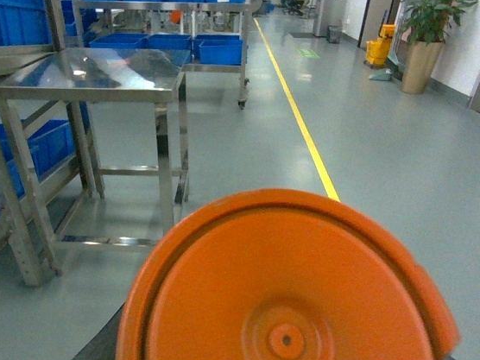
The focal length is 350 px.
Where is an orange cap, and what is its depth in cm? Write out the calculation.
Pixel: (290, 295)
Edge pixels: (132, 284), (435, 284)
Size in pixels = 435 − 132 = 303 px
Actual size ≈ 6.5 cm
Distance from the camera = focal length × actual size / size in pixels = 350 × 6.5 / 303 = 7.5 cm
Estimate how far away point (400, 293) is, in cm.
7.2
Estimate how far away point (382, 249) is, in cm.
7.4
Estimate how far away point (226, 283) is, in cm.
7.9
